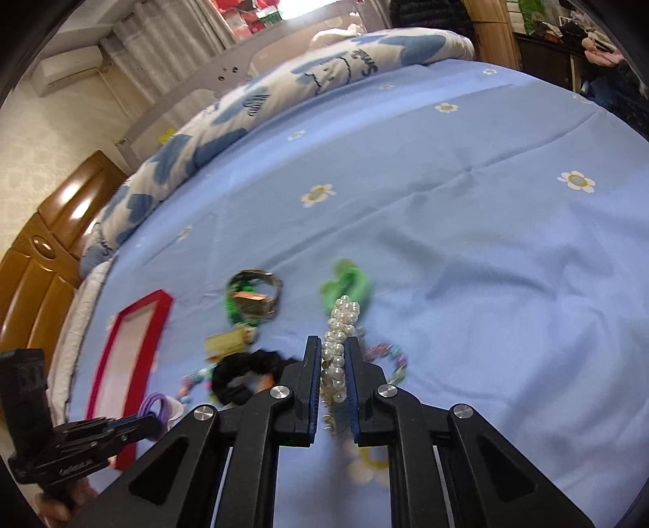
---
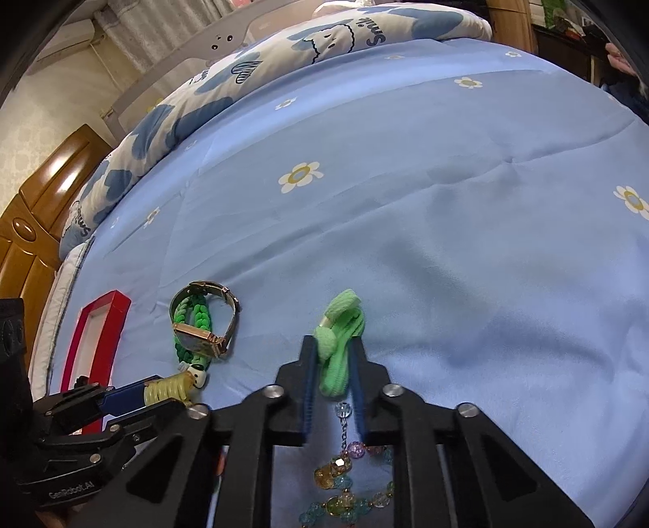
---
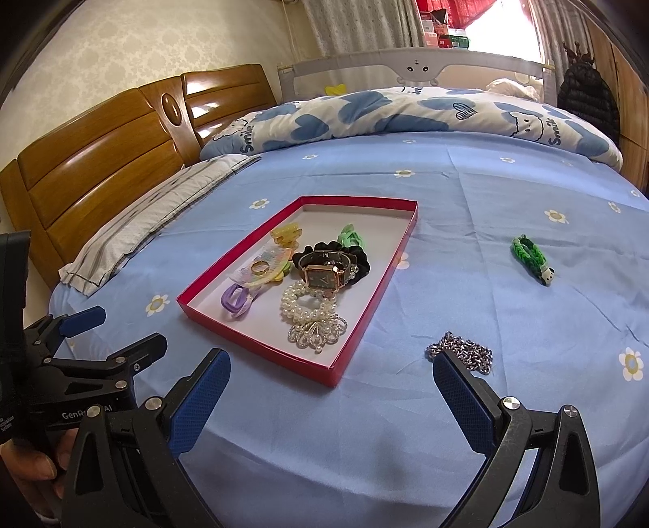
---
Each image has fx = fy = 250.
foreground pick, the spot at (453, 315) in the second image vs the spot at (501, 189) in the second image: spot at (453, 315) in the second image
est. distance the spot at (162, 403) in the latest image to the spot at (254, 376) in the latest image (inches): 5
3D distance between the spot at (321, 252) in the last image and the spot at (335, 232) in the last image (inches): 4
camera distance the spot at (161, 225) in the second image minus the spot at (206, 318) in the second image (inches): 6
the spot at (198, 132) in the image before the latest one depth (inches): 23
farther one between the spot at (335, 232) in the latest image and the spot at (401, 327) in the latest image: spot at (335, 232) in the latest image
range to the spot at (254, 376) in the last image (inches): 8
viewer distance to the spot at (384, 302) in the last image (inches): 9
